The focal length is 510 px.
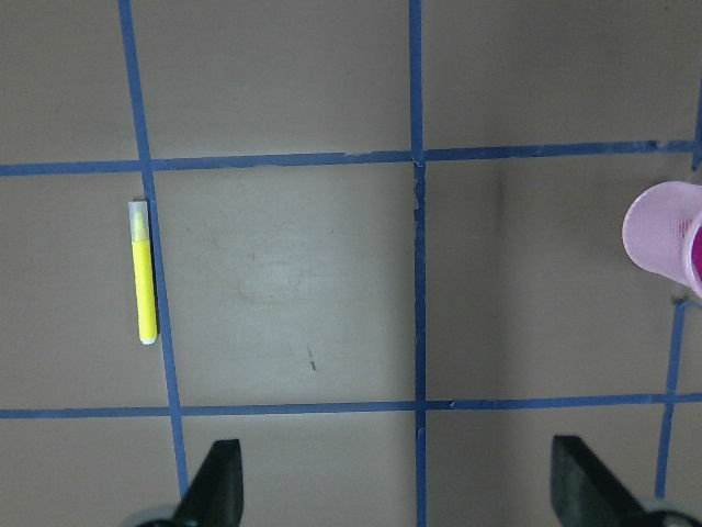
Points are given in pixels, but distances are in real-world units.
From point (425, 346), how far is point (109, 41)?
0.39m

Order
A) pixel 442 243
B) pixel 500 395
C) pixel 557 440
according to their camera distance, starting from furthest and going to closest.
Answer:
1. pixel 500 395
2. pixel 442 243
3. pixel 557 440

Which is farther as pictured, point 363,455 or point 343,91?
point 363,455

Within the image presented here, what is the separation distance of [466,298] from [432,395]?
0.10m

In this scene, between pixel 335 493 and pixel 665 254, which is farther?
pixel 335 493

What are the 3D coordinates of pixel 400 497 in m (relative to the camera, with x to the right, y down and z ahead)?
(0.048, 0.238, 0.522)

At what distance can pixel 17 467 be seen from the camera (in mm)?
522

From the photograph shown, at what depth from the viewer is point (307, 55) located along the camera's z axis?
42.9 centimetres

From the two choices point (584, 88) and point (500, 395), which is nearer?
point (584, 88)

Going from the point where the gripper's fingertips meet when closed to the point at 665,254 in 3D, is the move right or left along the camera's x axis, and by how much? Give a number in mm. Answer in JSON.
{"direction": "right", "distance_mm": 229}

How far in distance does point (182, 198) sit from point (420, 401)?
0.29 m

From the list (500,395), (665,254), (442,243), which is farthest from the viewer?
(500,395)

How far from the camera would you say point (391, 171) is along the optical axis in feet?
1.48

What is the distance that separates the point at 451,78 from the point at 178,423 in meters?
0.41

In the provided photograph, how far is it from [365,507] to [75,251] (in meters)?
0.38

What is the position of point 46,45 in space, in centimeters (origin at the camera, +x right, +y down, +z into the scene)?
(-26.1, -18.7, 43.1)

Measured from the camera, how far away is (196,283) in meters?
0.47

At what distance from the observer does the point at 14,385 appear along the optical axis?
0.50m

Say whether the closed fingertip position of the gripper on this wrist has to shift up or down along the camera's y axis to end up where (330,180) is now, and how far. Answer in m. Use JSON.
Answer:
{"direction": "up", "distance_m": 0.133}

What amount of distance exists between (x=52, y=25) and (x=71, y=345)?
0.29 m

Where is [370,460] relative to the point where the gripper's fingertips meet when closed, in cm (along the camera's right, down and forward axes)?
(0.4, 13.9, 35.3)

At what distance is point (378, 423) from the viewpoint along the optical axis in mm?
504

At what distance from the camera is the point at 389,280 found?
471 mm

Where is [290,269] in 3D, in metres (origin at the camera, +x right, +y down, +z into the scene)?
(-0.059, 0.004, 0.471)

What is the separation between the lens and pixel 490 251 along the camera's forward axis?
0.46 meters

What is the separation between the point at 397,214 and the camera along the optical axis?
0.46m

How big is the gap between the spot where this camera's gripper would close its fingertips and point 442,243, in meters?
0.32
